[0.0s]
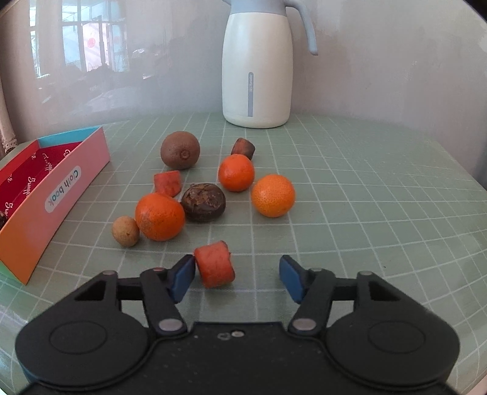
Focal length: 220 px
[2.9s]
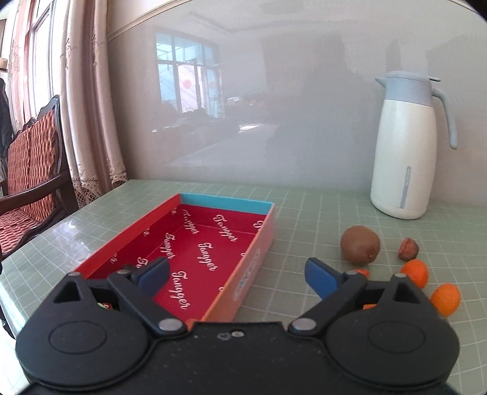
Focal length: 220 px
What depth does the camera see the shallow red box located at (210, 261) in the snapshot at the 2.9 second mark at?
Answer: Roughly 29.2cm.
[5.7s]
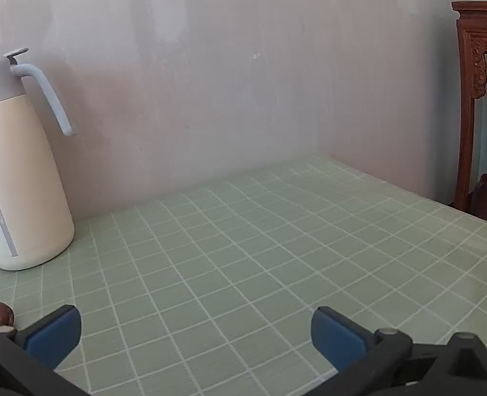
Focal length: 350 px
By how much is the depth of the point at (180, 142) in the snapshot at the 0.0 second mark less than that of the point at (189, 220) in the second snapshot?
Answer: 13.6cm.
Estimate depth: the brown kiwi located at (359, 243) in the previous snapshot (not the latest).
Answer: Roughly 24.1cm.
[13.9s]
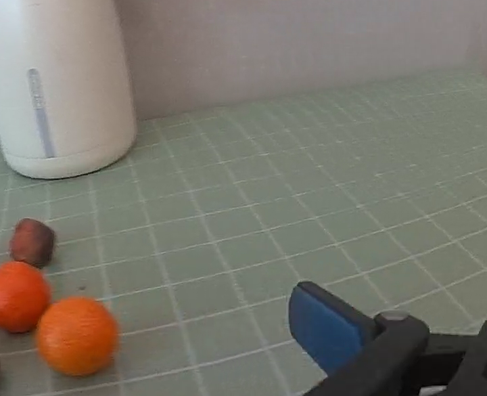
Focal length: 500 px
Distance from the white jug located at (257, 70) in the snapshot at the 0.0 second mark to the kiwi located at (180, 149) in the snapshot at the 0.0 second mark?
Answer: Roughly 18.8cm.
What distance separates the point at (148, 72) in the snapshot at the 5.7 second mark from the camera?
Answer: Roughly 50.1cm.
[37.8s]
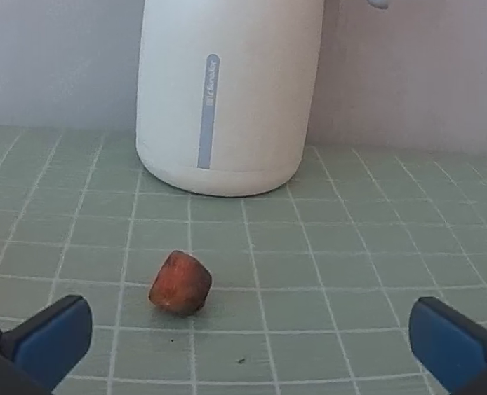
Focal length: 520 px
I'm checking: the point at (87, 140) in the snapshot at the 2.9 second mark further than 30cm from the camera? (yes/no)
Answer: Yes.
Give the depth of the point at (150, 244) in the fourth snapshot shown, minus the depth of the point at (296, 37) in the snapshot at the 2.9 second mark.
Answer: -5.0cm.
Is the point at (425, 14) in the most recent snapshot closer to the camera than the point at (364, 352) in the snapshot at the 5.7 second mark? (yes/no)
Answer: No.
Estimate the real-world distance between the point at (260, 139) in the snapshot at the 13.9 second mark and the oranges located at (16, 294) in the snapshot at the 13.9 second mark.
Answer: Roughly 27.2cm.
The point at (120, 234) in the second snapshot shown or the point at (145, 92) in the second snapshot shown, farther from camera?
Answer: The point at (145, 92) in the second snapshot shown.
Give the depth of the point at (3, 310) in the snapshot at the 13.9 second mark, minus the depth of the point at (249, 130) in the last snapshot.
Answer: -10.0cm.
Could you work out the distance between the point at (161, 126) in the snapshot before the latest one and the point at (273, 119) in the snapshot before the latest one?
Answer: Roughly 11.2cm.
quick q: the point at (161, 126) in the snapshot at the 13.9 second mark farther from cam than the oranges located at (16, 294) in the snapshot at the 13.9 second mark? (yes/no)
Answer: Yes.
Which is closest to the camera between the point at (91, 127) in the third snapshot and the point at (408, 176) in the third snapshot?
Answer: The point at (91, 127) in the third snapshot.
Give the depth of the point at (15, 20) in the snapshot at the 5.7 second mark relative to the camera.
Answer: Roughly 38.7cm.
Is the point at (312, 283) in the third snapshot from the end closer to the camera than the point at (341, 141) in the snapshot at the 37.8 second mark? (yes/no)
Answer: Yes.
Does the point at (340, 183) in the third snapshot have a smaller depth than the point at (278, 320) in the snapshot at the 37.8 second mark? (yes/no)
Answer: No.
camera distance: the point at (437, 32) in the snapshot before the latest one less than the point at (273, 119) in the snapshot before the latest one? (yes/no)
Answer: No.
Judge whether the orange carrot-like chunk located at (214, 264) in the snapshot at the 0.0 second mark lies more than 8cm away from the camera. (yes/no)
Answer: Yes.
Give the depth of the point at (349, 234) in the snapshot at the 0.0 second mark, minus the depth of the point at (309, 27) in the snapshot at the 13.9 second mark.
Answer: -35.5cm.
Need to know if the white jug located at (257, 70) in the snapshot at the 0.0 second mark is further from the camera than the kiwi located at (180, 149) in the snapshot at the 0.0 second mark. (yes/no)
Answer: Yes.
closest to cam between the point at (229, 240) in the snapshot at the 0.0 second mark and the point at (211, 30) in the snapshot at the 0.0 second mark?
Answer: The point at (229, 240) in the snapshot at the 0.0 second mark.
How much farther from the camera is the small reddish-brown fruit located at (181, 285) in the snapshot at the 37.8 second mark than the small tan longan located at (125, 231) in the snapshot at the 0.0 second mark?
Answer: 7.1cm.
